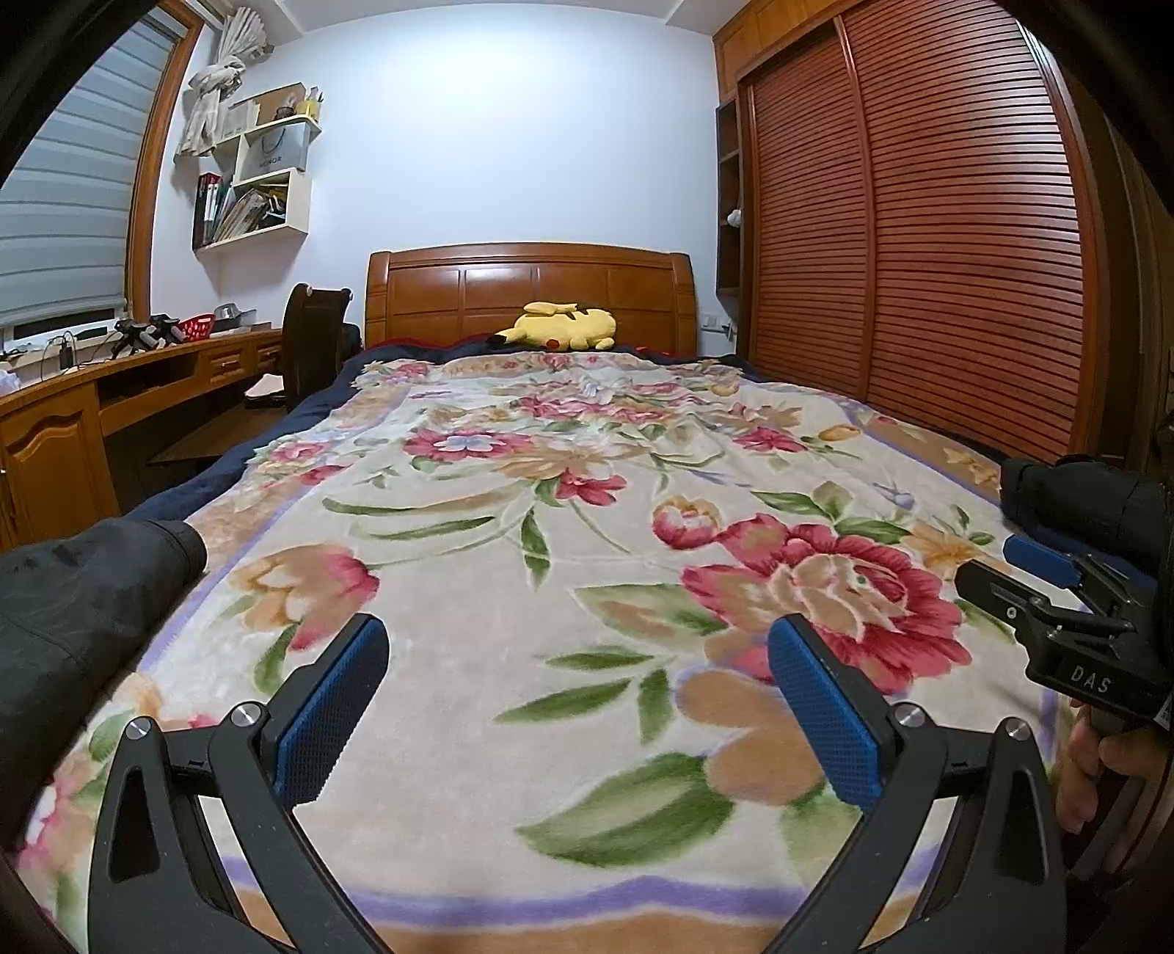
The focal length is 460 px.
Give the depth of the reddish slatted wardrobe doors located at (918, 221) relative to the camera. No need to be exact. I'd say 70 cm.
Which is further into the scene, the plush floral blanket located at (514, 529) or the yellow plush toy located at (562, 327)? I think the yellow plush toy.
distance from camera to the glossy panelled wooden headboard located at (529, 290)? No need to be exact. Close to 171 cm.
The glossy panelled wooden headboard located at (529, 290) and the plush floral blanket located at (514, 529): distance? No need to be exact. I get 155 cm.
